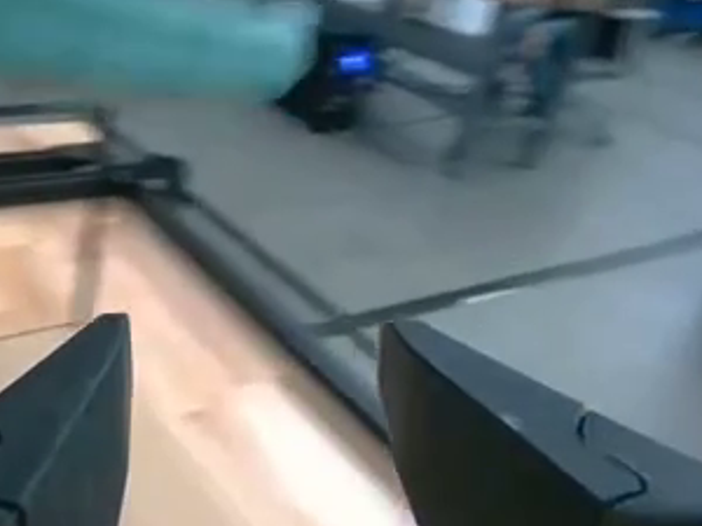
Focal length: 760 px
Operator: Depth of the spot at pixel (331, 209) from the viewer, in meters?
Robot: About 2.963 meters
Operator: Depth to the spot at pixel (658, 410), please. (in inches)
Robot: About 90.7 inches
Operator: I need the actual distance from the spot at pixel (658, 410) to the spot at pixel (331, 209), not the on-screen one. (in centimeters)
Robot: About 127.2 centimeters
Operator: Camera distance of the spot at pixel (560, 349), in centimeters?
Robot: About 246.3 centimeters
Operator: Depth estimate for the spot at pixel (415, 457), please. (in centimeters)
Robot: About 9.7 centimeters
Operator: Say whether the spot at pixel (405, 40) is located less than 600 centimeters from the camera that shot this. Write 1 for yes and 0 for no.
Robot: 1
